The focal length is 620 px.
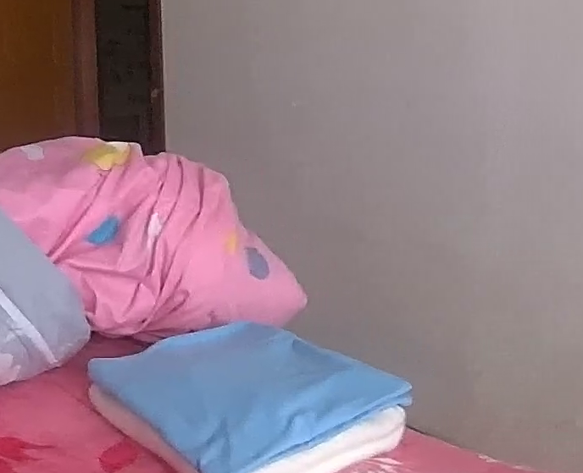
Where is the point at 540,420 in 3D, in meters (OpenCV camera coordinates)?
(0.578, 0.389, 1.298)

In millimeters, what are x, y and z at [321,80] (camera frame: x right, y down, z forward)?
(84, -393, 1543)

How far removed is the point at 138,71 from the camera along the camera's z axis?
2.294m

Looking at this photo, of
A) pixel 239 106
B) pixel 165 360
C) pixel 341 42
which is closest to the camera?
pixel 165 360

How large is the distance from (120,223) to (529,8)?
3.083 feet

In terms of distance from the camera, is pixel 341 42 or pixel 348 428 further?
pixel 341 42

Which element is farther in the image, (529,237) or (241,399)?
(529,237)

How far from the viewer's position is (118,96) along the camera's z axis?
7.868 ft

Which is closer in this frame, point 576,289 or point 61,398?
point 61,398

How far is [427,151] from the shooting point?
1398 millimetres

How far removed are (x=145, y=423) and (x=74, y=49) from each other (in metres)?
2.377

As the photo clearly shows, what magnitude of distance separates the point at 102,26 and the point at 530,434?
216.0 cm

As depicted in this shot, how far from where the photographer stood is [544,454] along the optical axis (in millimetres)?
1294

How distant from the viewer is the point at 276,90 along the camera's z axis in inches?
64.91

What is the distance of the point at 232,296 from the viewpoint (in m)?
0.830

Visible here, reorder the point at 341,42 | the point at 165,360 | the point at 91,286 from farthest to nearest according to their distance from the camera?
the point at 341,42
the point at 91,286
the point at 165,360

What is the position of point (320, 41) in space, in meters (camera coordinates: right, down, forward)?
(0.085, -0.490, 1.521)

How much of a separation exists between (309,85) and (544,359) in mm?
862

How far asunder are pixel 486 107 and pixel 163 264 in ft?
2.686

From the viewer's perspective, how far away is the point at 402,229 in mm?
1467

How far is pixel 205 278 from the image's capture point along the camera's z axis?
822 millimetres

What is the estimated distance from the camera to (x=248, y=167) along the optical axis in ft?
5.754

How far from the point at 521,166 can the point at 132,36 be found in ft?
5.252
